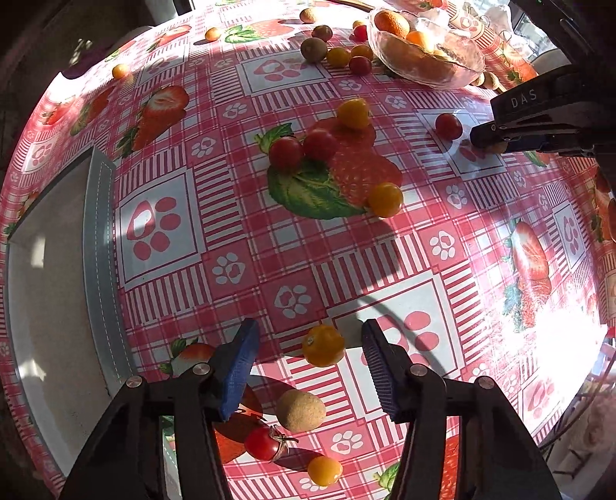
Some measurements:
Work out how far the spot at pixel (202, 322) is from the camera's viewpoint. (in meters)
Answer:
Approximately 0.126 m
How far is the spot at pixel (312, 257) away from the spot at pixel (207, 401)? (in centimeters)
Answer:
Approximately 9.2 cm
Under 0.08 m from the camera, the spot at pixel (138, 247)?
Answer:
No
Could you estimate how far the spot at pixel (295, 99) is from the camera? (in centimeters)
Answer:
Approximately 15.7 cm
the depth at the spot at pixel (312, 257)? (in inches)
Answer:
Approximately 5.3 in
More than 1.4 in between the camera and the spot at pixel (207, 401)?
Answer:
Yes
